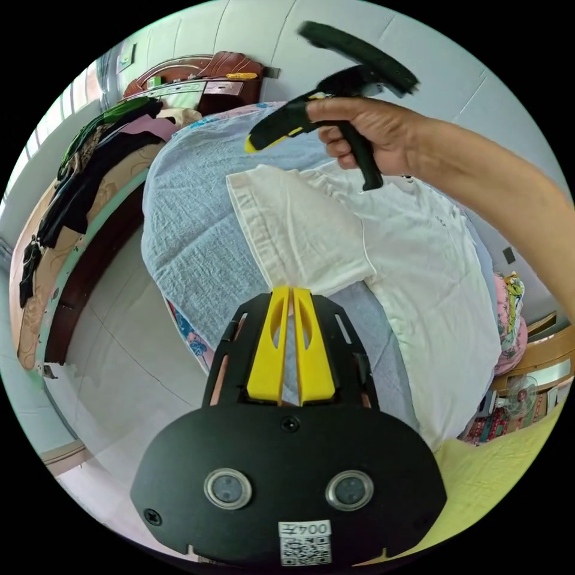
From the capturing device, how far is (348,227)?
29.7cm

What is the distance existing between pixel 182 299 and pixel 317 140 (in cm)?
61.0

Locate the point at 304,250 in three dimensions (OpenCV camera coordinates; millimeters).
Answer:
(22, -67, 265)

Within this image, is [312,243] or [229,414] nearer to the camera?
[229,414]

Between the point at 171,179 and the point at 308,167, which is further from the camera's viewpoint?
the point at 308,167

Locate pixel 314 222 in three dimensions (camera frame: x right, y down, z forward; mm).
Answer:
(42, -124, 285)

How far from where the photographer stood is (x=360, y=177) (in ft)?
1.272

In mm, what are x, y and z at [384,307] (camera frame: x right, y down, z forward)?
(165, 27, 272)

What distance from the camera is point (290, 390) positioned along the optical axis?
0.198 m

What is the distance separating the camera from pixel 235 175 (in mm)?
276

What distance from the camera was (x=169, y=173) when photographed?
0.867 ft

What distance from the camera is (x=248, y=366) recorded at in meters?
0.069

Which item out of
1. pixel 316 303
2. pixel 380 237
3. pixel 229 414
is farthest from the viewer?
pixel 380 237

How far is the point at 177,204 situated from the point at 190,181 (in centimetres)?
6.9

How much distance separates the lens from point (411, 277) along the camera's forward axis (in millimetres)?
312

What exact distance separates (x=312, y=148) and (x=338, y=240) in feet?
1.168

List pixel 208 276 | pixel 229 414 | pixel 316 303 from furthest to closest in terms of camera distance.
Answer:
pixel 208 276
pixel 316 303
pixel 229 414

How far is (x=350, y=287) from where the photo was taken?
270 millimetres

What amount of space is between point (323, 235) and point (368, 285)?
0.119 metres

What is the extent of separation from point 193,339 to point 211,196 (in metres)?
0.252

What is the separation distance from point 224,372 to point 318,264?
0.224 meters

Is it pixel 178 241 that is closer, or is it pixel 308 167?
pixel 178 241

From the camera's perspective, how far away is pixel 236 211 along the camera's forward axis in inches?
10.52
